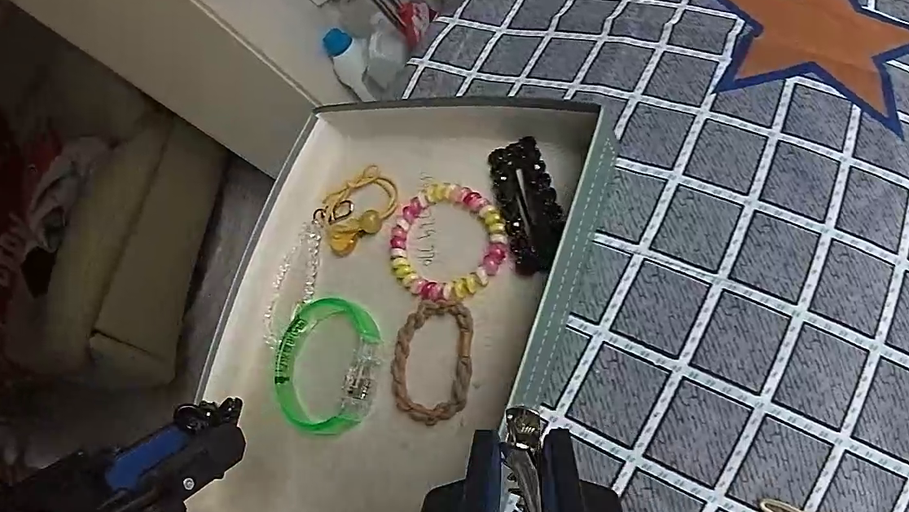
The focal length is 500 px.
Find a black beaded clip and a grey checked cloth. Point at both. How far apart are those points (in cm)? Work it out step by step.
Black beaded clip: pixel (523, 185), depth ≈ 25.3 cm
Grey checked cloth: pixel (808, 318), depth ≈ 19.3 cm
Gap in the image plane ≈ 14.2 cm
Depth gap = 25.3 − 19.3 = 6.0 cm
Total distance = √(gap in the image plane² + depth gap²) = √(14.2² + 6.0²) = 15.4 cm
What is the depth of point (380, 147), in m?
0.315
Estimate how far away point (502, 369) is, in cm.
23.7
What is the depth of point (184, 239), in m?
1.096
